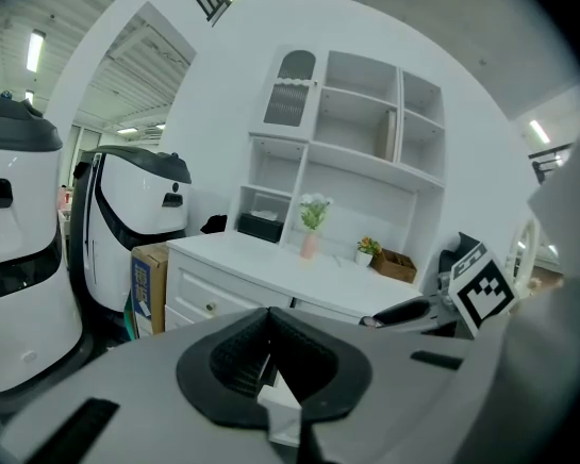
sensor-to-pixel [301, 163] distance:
27 in
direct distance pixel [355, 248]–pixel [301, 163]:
23 in
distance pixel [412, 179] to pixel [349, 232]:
17 in
